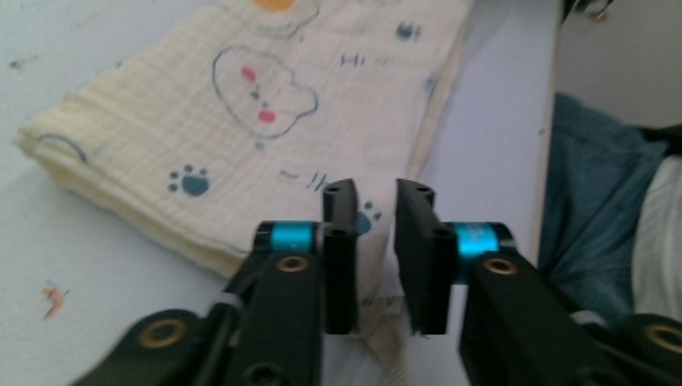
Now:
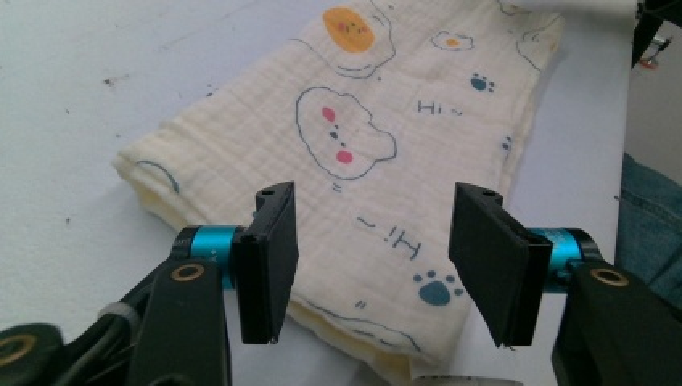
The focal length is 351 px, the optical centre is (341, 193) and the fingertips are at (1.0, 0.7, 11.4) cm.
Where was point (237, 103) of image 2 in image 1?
[148, 69]
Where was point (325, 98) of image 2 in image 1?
[245, 58]
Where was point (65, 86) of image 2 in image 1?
out of view
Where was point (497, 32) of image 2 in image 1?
out of view
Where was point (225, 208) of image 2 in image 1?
[139, 171]
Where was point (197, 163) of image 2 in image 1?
[105, 131]
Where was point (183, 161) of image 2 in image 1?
[90, 131]
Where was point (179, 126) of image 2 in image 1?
[85, 97]
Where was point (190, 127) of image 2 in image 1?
[97, 98]
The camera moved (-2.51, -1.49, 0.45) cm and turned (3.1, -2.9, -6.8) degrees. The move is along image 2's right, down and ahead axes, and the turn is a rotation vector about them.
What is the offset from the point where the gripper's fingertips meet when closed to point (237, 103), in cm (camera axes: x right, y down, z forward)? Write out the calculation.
Same point in image 1: (148, 69)
Lens distortion: small
Corrected for the turn = (148, 69) rotated by (-3.1, 2.9, 6.8) degrees = (188, 73)
Disparity in x = 188 − 237 = -49 px
Pixels from centre = 188 − 341 = -153 px
Depth = (focal length × move right − pixels from centre × move ahead) ÷ disparity = (351 × (-2.51) − (-153) × 0.45) ÷ (-49) = (-881.01 − (-68.85)) ÷ (-49) = -812.16 ÷ (-49) = 16.6 cm
Right of the camera = (x − centre x) × depth ÷ focal length = (237 − 341) × 16.6 ÷ 351 = -4.9 cm
Down from the camera = (y − centre y) × depth ÷ focal length = (103 − 193) × 16.6 ÷ 351 = -4.3 cm
Offset = (right, down, depth) − fingertips = (-4.9, -4.3, 16.6) − (1.0, 0.7, 11.4) = (-5.9, -5.0, 5.2) cm
Between the fingers? no
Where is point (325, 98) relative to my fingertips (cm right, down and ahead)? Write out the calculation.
Same point in image 1: (245, 58)
Lens distortion: small
Corrected for the turn = (245, 58) rotated by (-3.1, 2.9, 6.8) degrees = (280, 72)
Disparity in x = 280 − 325 = -45 px
Pixels from centre = 280 − 341 = -61 px
Depth = (focal length × move right − pixels from centre × move ahead) ÷ disparity = (351 × (-2.51) − (-61) × 0.45) ÷ (-45) = (-881.01 − (-27.45)) ÷ (-45) = -853.56 ÷ (-45) = 19.0 cm
Right of the camera = (x − centre x) × depth ÷ focal length = (325 − 341) × 19.0 ÷ 351 = -0.9 cm
Down from the camera = (y − centre y) × depth ÷ focal length = (98 − 193) × 19.0 ÷ 351 = -5.1 cm
Offset = (right, down, depth) − fingertips = (-0.9, -5.1, 19.0) − (1.0, 0.7, 11.4) = (-1.9, -5.8, 7.6) cm
Between the fingers? no
